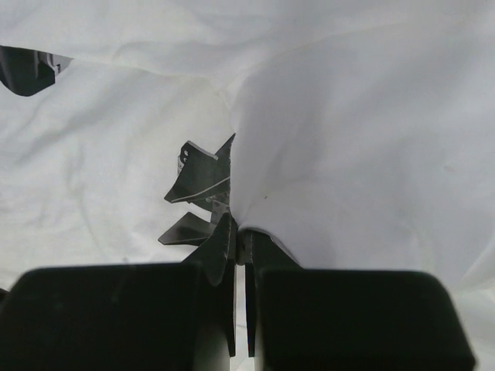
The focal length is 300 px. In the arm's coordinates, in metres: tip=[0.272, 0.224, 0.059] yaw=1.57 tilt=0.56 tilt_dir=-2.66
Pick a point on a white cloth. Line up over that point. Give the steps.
White cloth: at (356, 100)
Where the gripper would land: (250, 209)
Gap right in the image ≈ 0.048 m
Gap up in the image ≈ 0.055 m
Image right, in the arm's axes = (cos(yaw), sin(yaw)) = (cos(1.57), sin(1.57)) = (0.001, 1.000)
Image up, in the arm's axes = (-sin(yaw), cos(yaw)) = (-1.000, 0.001)
Move = gap right × image right + gap up × image up = 0.048 × (0.001, 1.000) + 0.055 × (-1.000, 0.001) = (-0.055, 0.048) m
Target = tip + move = (0.272, 0.224) + (-0.055, 0.048) = (0.217, 0.272) m
Length of the move = √((-0.055)² + 0.048²) = 0.073 m
Lined up to begin with (within 0.02 m)? 0.073 ≥ 0.02, so no
